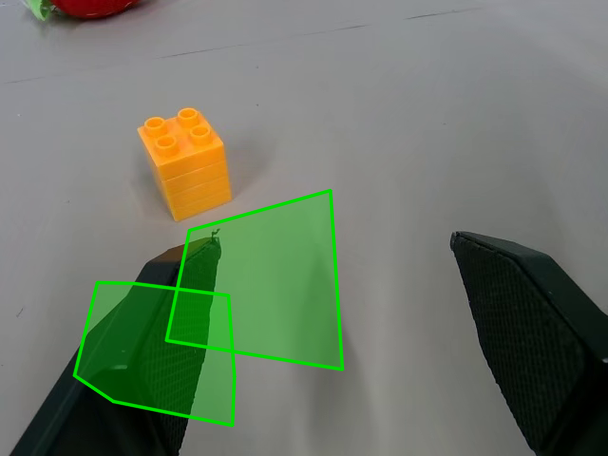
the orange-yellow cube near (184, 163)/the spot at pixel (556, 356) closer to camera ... The spot at pixel (556, 356).
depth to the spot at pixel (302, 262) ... 7 inches.
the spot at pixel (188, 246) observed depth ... 4 inches.
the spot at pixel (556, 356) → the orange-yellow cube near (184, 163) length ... 6 inches.
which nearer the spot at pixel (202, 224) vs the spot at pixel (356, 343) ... The spot at pixel (356, 343).
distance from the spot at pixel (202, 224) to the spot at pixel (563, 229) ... 7 inches.
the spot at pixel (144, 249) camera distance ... 7 inches.
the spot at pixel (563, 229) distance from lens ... 8 inches.
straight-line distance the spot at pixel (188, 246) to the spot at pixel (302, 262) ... 4 inches.
